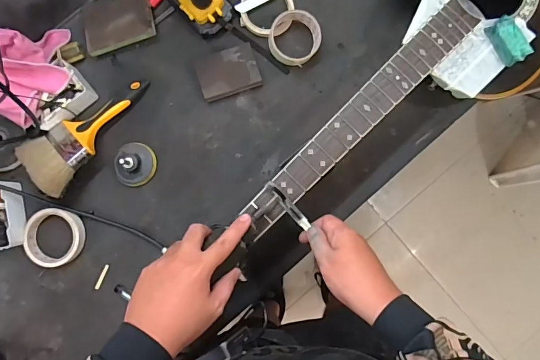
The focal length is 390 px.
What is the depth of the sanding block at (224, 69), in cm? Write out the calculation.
Opposite edges: (198, 82), (257, 63)
Actual size ~ 10.4 cm
Apparent size = sqrt((257 - 198)**2 + (82 - 63)**2) = 62 px
Depth = focal length * actual size / apparent size = 390 * 10.4 / 62 = 65.4 cm
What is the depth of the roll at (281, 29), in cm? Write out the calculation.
Opposite edges: (294, 9), (294, 66)
Actual size ~ 9.5 cm
Apparent size = 66 - 9 = 57 px
Depth = focal length * actual size / apparent size = 390 * 9.5 / 57 = 65.0 cm
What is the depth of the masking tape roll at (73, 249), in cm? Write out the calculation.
Opposite edges: (23, 237), (85, 237)
Actual size ~ 10.3 cm
Apparent size = 85 - 23 = 62 px
Depth = focal length * actual size / apparent size = 390 * 10.3 / 62 = 64.8 cm
